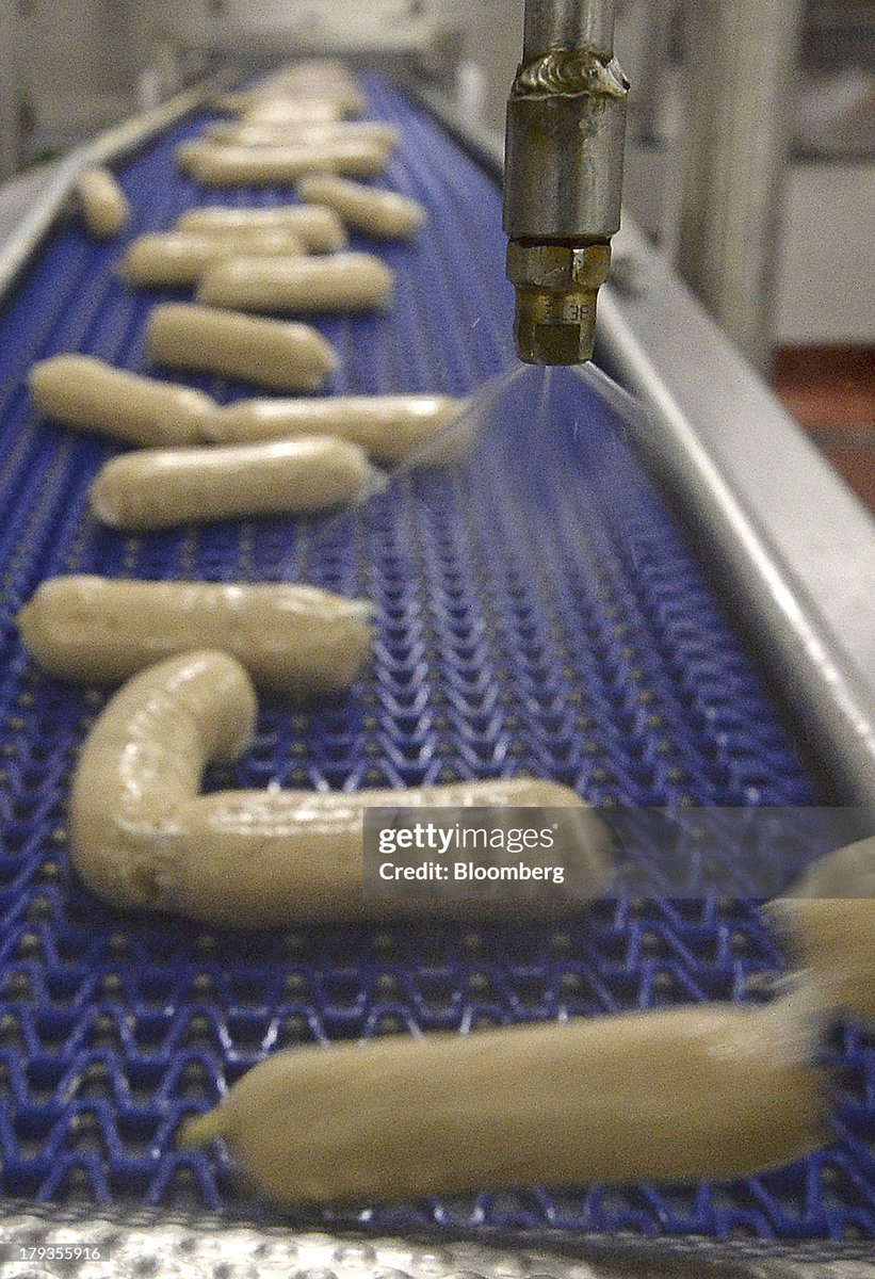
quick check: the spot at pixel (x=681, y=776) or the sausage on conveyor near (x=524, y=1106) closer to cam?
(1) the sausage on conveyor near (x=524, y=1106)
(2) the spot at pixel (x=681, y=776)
1
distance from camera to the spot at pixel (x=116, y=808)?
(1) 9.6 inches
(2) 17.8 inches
2
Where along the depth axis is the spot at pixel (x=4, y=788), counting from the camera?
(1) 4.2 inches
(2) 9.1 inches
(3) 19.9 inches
3
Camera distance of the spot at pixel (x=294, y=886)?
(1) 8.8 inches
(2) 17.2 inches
2
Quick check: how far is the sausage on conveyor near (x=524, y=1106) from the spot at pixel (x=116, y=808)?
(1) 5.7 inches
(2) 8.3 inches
1
